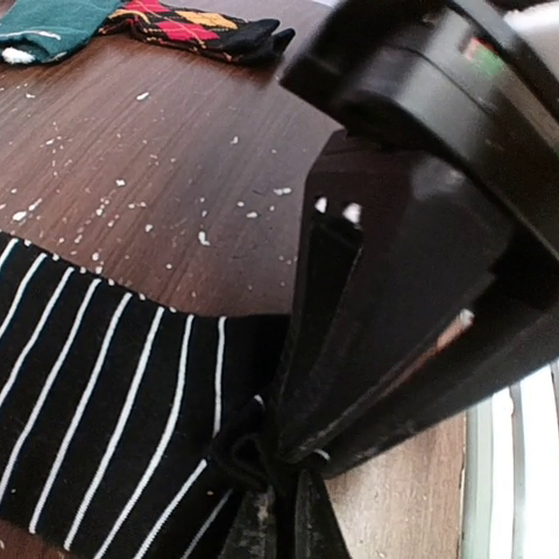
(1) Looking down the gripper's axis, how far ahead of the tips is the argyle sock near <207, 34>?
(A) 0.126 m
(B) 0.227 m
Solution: B
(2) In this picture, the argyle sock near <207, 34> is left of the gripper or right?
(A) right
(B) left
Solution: B
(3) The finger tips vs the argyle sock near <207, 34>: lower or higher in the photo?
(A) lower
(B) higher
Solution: A
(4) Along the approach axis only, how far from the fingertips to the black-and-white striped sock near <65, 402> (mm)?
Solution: 9 mm
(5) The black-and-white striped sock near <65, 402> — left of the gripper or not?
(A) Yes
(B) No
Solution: A
